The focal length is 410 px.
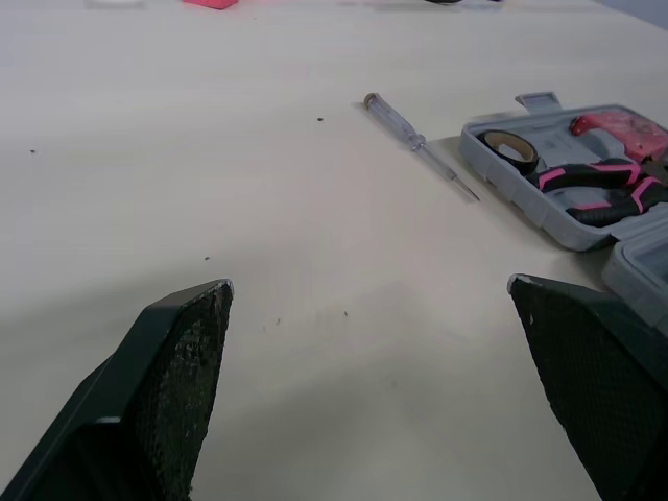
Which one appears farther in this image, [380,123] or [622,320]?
[380,123]

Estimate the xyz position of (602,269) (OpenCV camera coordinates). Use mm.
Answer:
(142, 10, 216)

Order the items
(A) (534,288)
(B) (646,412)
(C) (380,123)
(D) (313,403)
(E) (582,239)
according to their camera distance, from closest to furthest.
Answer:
(B) (646,412) → (A) (534,288) → (D) (313,403) → (E) (582,239) → (C) (380,123)

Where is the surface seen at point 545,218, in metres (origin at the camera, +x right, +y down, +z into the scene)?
(0.118, -0.018, 0.230)

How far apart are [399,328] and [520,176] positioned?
0.132 meters

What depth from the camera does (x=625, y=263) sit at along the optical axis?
203 millimetres

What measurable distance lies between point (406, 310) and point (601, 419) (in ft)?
0.365

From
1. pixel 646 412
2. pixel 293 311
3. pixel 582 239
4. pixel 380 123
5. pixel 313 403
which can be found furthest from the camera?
pixel 380 123

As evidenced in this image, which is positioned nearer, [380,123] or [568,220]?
[568,220]

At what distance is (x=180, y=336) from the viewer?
7.0 cm

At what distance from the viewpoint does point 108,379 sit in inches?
2.32

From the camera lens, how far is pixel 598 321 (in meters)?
0.070

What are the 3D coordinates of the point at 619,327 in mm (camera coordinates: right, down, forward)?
(48, 13, 68)

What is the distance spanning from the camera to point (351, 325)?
0.170 meters

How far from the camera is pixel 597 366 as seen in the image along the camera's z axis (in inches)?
2.75

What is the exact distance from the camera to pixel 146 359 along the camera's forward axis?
6.2cm

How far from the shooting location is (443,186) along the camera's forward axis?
245mm

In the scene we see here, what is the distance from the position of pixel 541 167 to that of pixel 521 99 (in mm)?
73

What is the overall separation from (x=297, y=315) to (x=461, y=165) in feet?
0.521

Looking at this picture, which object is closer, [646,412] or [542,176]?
[646,412]

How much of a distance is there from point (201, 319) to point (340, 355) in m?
0.087

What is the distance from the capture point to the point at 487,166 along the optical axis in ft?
0.842

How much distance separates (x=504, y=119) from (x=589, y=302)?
0.250 m
